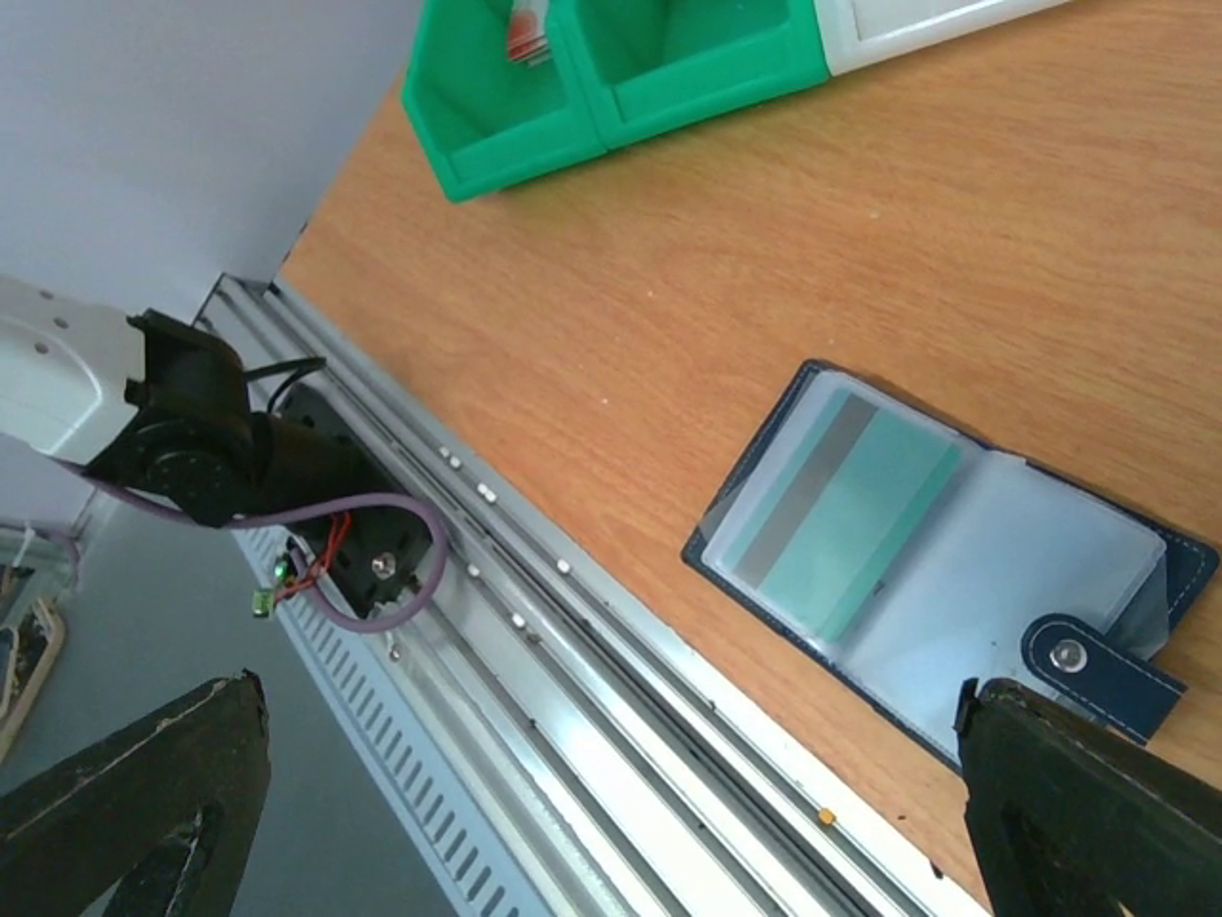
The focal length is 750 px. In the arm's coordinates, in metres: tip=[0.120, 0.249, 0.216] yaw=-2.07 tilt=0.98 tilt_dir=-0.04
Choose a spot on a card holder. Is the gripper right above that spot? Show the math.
Card holder: pixel (905, 549)
Going straight down, the gripper lands at: (946, 742)
Offset right in the picture ~ -0.001 m
Offset up in the picture ~ 0.066 m
Picture right, in the arm's axes = (cos(yaw), sin(yaw)) = (cos(-2.07), sin(-2.07)) = (-0.479, -0.878)
Picture up, in the arm's axes = (-sin(yaw), cos(yaw)) = (0.878, -0.479)
Move = offset right * picture right + offset up * picture up = -0.001 * (-0.479, -0.878) + 0.066 * (0.878, -0.479) = (0.058, -0.031) m
Target = tip + move = (0.120, 0.249) + (0.058, -0.031) = (0.178, 0.218) m
Distance to move = sqrt(0.058**2 + (-0.031)**2) = 0.066 m
Lined up (within 0.02 m)? 0.066 >= 0.02, so no
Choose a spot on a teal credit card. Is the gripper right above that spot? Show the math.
Teal credit card: pixel (867, 472)
Going straight down, the gripper lands at: (946, 742)
Offset right in the picture ~ -0.010 m
Offset up in the picture ~ 0.095 m
Picture right, in the arm's axes = (cos(yaw), sin(yaw)) = (cos(-2.07), sin(-2.07)) = (-0.479, -0.878)
Picture up, in the arm's axes = (-sin(yaw), cos(yaw)) = (0.878, -0.479)
Move = offset right * picture right + offset up * picture up = -0.010 * (-0.479, -0.878) + 0.095 * (0.878, -0.479) = (0.088, -0.037) m
Target = tip + move = (0.120, 0.249) + (0.088, -0.037) = (0.208, 0.212) m
Distance to move = sqrt(0.088**2 + (-0.037)**2) = 0.095 m
Lined up (within 0.02 m)? 0.095 >= 0.02, so no
